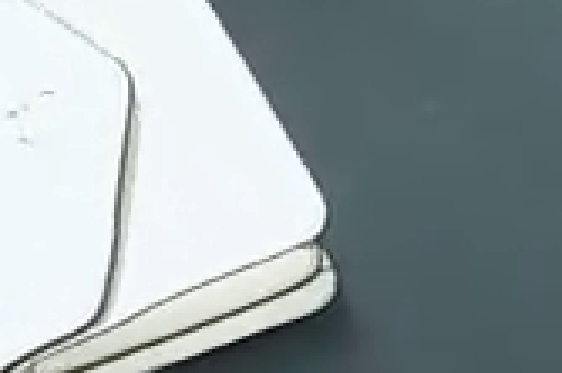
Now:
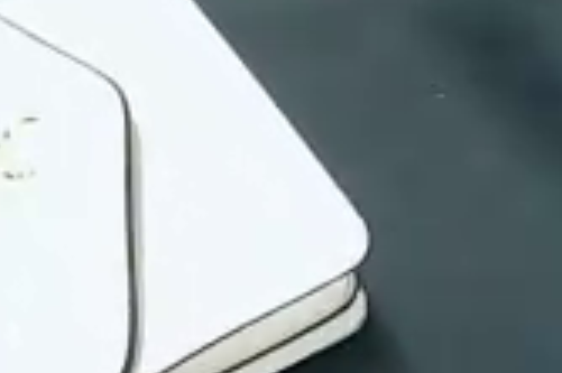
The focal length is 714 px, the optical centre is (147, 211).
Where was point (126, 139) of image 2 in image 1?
[127, 114]
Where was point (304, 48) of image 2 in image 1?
[314, 49]
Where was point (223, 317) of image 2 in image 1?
[192, 274]
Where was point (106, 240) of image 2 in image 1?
[98, 199]
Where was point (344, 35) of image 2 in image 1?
[353, 39]
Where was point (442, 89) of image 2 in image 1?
[439, 94]
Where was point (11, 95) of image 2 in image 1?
[35, 71]
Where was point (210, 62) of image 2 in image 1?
[212, 52]
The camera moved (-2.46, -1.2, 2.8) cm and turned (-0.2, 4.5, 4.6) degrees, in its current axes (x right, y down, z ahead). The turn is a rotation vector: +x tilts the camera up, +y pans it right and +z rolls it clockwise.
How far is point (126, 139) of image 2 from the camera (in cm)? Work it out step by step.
Same point in image 1: (127, 114)
Lens distortion: small
Corrected for the turn = (127, 114) rotated by (0.2, -4.5, -4.6) degrees = (63, 115)
Parallax in x = 63 - 126 = -63 px
Pixels from centre = 63 - 147 = -84 px
Depth = (focal length * move right - pixels from centre * move ahead) / parallax = (714 * (-2.46) - (-84) * 2.8) / (-63) = (-1756.44 - (-235.2)) / (-63) = -1521.24 / (-63) = 24.1 cm
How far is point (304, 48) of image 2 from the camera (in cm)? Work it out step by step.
Same point in image 1: (314, 49)
Lens distortion: too large to triangulate
Depth ≈ 33.4 cm
